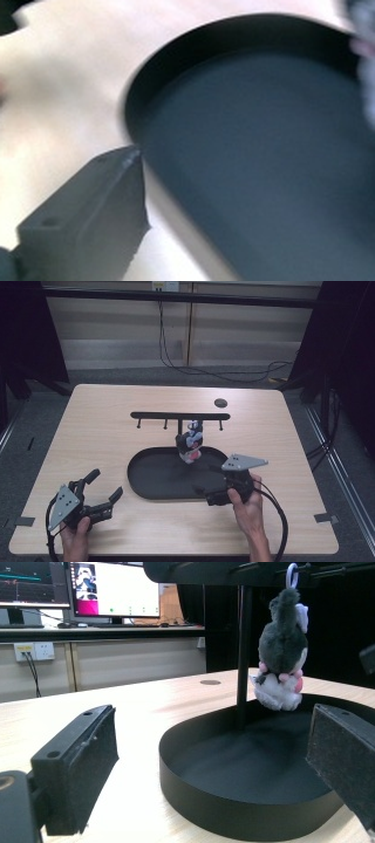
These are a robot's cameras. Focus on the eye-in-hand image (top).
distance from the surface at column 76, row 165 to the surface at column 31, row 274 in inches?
8.0
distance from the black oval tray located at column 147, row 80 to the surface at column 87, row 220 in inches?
8.5
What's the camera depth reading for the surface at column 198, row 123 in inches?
10.5
